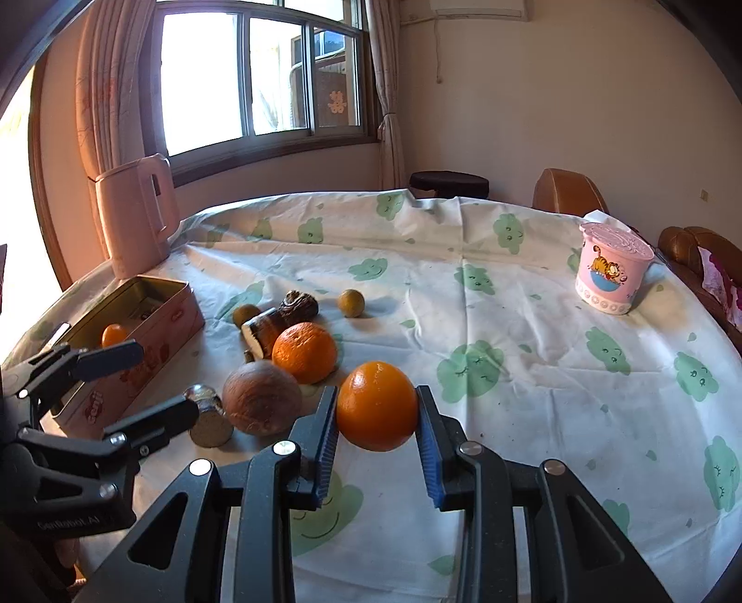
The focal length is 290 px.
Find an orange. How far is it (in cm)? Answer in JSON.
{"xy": [377, 398], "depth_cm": 10.1}
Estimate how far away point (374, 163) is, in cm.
209.4
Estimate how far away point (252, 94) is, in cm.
107.1
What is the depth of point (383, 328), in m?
0.247
